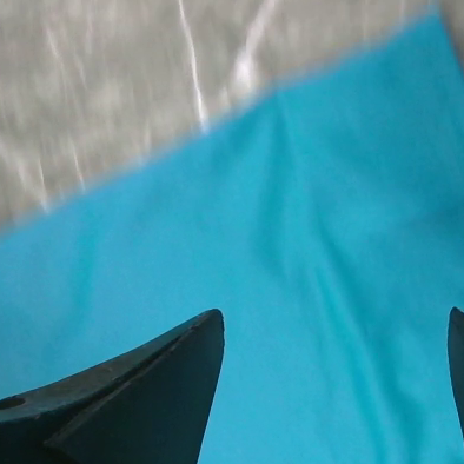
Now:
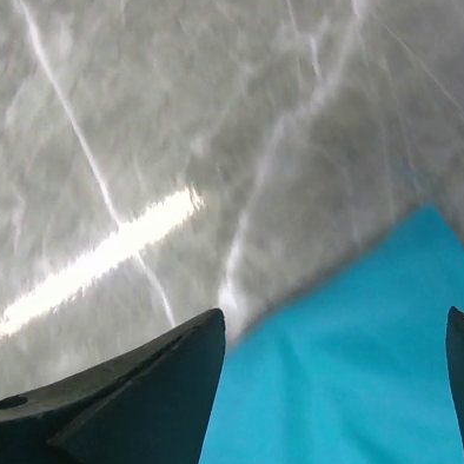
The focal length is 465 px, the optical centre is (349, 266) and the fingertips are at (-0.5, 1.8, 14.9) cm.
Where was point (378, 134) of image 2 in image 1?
out of view
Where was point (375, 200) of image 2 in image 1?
out of view
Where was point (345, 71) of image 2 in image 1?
out of view
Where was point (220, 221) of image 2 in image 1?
out of view
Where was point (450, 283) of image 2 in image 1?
[442, 105]
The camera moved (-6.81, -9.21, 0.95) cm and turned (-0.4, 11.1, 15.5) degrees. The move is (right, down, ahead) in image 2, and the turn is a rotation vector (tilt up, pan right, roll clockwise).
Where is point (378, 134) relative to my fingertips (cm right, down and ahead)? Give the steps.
Match in image 1: out of view, so can't triangulate
Depth by eye: about 19.4 cm
Right of the camera = (x - centre x) * depth / focal length = (378 - 349) * 19.4 / 465 = 1.2 cm
Down from the camera = (y - centre y) * depth / focal length = (134 - 266) * 19.4 / 465 = -5.5 cm
Offset = (right, down, depth) - fingertips = (1.2, -5.5, 19.4) - (-0.5, 1.8, 14.9) = (1.7, -7.3, 4.5) cm
Between the fingers? no
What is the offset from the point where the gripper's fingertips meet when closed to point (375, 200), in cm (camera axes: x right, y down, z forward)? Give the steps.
Match in image 1: out of view, so can't triangulate
Depth by eye: about 20.1 cm
Right of the camera = (x - centre x) * depth / focal length = (375 - 349) * 20.1 / 465 = 1.1 cm
Down from the camera = (y - centre y) * depth / focal length = (200 - 266) * 20.1 / 465 = -2.9 cm
Offset = (right, down, depth) - fingertips = (1.1, -2.9, 20.1) - (-0.5, 1.8, 14.9) = (1.6, -4.7, 5.2) cm
Between the fingers? no
